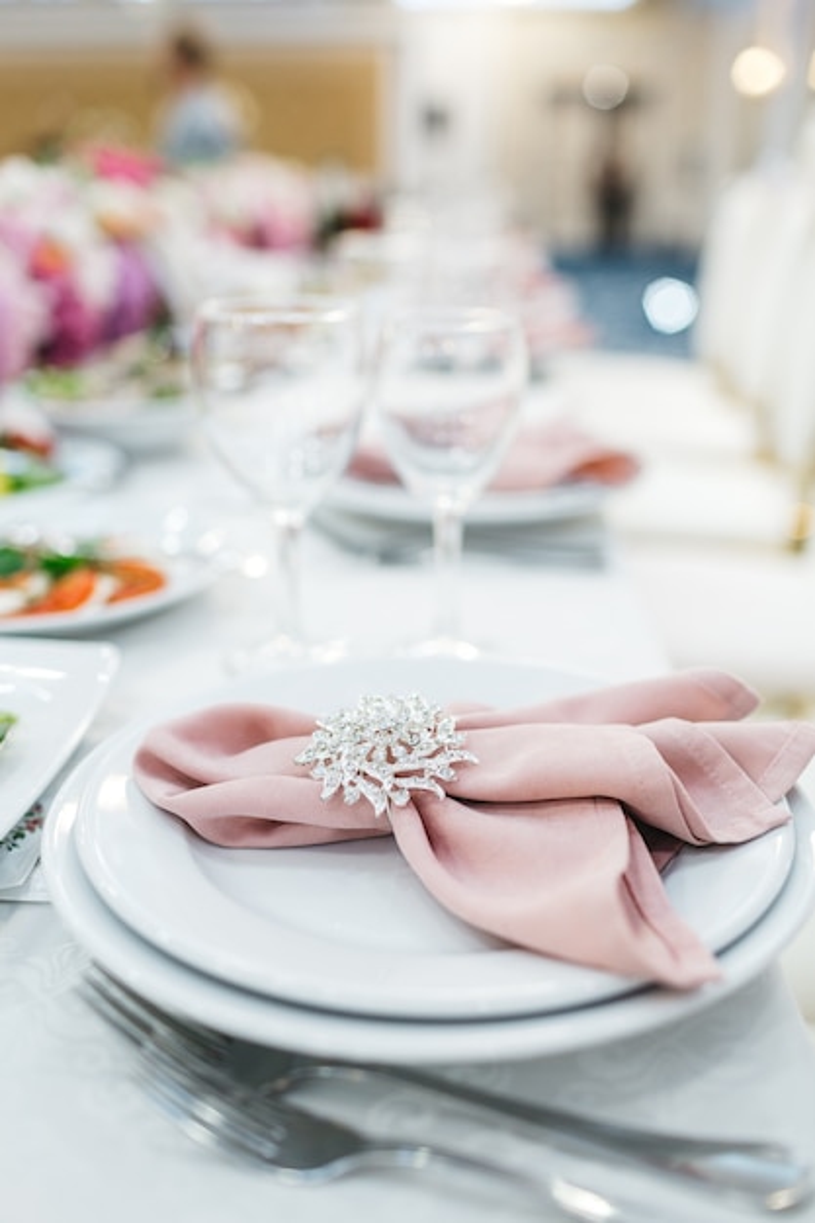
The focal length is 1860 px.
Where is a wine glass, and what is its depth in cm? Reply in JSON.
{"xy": [280, 422], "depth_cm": 90.2}
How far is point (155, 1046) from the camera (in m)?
0.604
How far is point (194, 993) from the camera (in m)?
0.589
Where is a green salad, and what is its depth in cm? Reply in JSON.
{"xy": [116, 374], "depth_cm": 154.8}
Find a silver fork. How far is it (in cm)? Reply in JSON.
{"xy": [567, 1132], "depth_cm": 57.4}
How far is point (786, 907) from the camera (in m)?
0.621
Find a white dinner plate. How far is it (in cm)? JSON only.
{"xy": [370, 882], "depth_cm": 66.3}
